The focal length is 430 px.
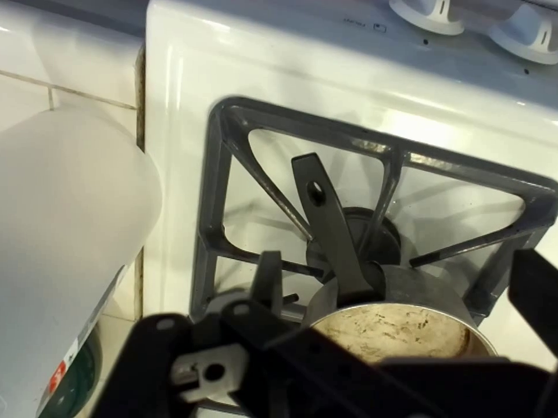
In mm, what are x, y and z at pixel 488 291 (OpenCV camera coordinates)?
(180, 71, 352)

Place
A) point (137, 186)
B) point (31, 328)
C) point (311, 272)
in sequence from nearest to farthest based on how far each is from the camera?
point (31, 328)
point (137, 186)
point (311, 272)

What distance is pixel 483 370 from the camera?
3.51 inches

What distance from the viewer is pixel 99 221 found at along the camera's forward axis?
0.283 metres

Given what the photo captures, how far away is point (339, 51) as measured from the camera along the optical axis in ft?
0.859

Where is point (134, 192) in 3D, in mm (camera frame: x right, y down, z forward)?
(-102, -12, 315)

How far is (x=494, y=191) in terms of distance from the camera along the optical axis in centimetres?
32.6

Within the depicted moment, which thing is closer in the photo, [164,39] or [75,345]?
[75,345]

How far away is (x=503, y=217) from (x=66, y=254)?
0.315m

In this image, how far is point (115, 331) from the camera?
0.445 meters

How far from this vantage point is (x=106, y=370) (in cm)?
48.5

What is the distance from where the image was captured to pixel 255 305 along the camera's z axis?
0.117 meters

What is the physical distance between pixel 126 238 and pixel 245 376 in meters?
0.204

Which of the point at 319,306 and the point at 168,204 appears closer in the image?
the point at 319,306

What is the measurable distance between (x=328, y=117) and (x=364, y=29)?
6.4cm

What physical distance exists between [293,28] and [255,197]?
14.2 cm

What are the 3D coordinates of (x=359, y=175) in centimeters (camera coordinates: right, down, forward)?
(6.4, -2.7, 33.5)

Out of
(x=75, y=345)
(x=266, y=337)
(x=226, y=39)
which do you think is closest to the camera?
(x=266, y=337)

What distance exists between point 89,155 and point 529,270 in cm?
27.5

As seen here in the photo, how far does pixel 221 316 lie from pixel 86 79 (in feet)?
0.796

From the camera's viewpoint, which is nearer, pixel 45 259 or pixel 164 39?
pixel 45 259

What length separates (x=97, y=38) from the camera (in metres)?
0.287

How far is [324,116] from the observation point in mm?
289
